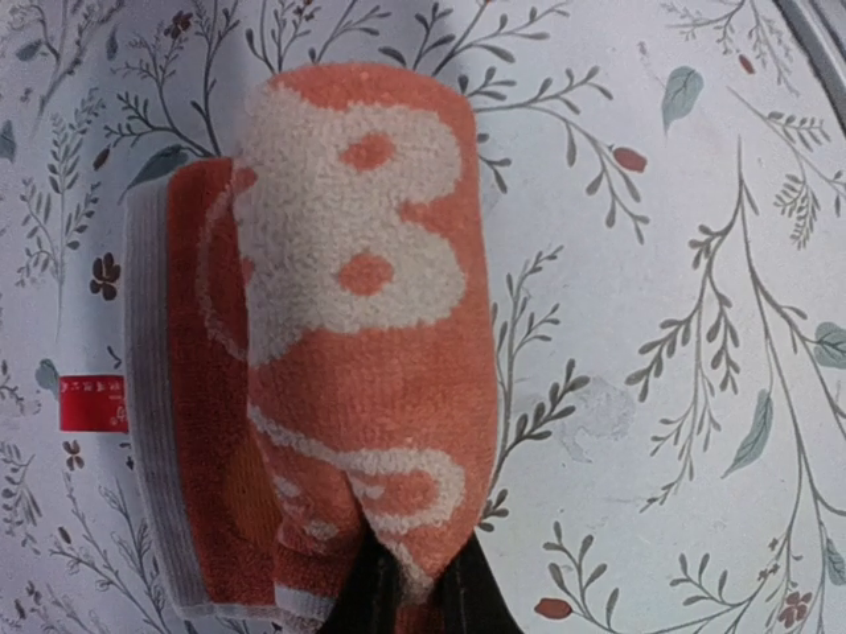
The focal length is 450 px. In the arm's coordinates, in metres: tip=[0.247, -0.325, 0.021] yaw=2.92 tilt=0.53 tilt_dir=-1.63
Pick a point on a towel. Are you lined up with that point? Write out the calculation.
Towel: pixel (324, 441)
Going straight down, the gripper lands at: (420, 538)
Offset right in the picture: about -0.015 m
Offset up in the picture: about 0.028 m
Picture right, in the arm's axes = (cos(yaw), sin(yaw)) = (cos(2.92), sin(2.92)) = (-0.976, 0.220)
Picture up, in the arm's axes = (-sin(yaw), cos(yaw)) = (-0.220, -0.976)
Move = offset right * picture right + offset up * picture up = -0.015 * (-0.976, 0.220) + 0.028 * (-0.220, -0.976) = (0.008, -0.031) m
Goal = tip + move = (0.247, -0.325) + (0.008, -0.031) = (0.255, -0.356) m
Length of the move = sqrt(0.008^2 + (-0.031)^2) = 0.032 m
Lined up (within 0.02 m)? 0.032 >= 0.02, so no
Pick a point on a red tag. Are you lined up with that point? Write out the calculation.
Red tag: pixel (95, 396)
Going straight down, the gripper lands at: (420, 538)
Offset right in the picture: about -0.086 m
Offset up in the picture: about 0.030 m
Picture right, in the arm's axes = (cos(yaw), sin(yaw)) = (cos(2.92), sin(2.92)) = (-0.976, 0.220)
Picture up, in the arm's axes = (-sin(yaw), cos(yaw)) = (-0.220, -0.976)
Move = offset right * picture right + offset up * picture up = -0.086 * (-0.976, 0.220) + 0.030 * (-0.220, -0.976) = (0.077, -0.048) m
Goal = tip + move = (0.247, -0.325) + (0.077, -0.048) = (0.324, -0.373) m
Length of the move = sqrt(0.077^2 + (-0.048)^2) = 0.091 m
Lined up (within 0.02 m)? 0.091 >= 0.02, so no
